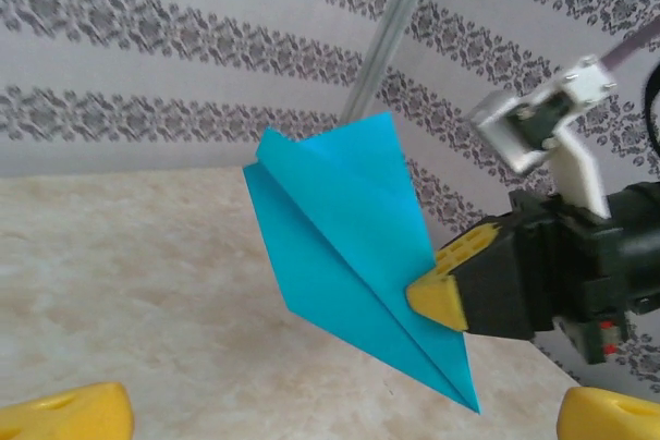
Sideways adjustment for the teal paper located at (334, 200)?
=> 0.2 inches to the left
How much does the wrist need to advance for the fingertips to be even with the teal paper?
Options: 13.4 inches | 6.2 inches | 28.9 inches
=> 6.2 inches
